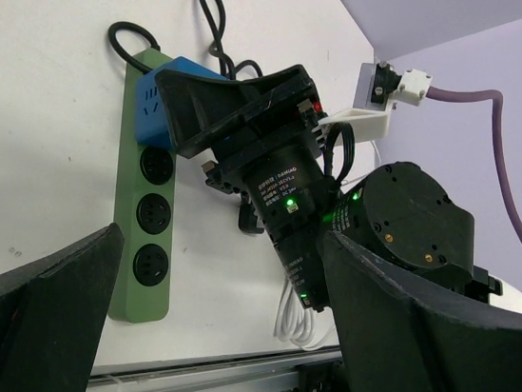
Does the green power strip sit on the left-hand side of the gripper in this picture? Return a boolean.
True
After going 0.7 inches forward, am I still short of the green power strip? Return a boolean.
True
